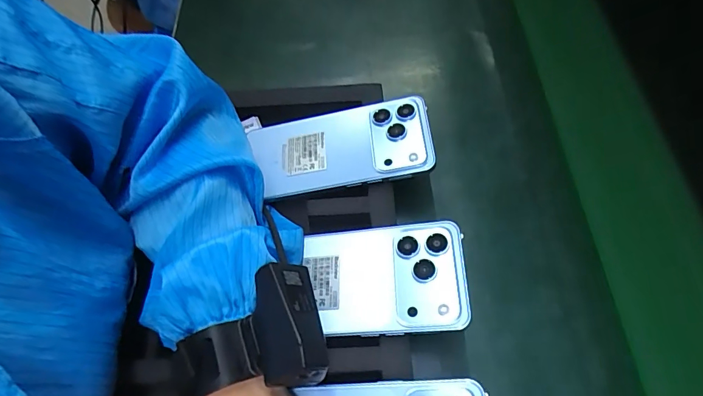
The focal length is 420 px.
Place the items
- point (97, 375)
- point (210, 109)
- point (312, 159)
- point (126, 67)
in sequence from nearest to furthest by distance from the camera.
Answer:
1. point (97, 375)
2. point (126, 67)
3. point (210, 109)
4. point (312, 159)

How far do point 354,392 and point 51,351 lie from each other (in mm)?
169

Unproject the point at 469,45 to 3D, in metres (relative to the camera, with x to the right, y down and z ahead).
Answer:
(0.127, -0.163, 0.452)

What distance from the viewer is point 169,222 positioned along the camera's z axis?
0.280 metres

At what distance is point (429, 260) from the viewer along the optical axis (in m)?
0.293

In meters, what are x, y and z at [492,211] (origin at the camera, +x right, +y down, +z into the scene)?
(0.122, 0.012, 0.364)

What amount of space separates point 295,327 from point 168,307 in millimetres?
79

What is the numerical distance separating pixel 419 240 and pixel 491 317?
90 mm

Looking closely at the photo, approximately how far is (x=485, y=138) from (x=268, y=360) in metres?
0.277

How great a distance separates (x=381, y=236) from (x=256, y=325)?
110 mm

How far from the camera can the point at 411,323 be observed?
0.917 ft

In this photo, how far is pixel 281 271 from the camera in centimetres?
25.7

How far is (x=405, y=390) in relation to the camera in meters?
0.259

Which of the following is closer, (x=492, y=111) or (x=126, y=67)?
(x=126, y=67)

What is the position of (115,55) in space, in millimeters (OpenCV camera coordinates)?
(-147, -89, 263)

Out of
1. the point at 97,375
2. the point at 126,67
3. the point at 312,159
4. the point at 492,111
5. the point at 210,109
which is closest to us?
the point at 97,375

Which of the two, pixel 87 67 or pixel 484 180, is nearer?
pixel 87 67

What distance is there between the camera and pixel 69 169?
0.229 metres

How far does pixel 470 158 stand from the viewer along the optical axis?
15.36 inches

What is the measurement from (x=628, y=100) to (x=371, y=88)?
0.694 metres

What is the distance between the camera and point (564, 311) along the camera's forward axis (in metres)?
0.321

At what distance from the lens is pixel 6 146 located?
202 mm

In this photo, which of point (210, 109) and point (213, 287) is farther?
point (210, 109)
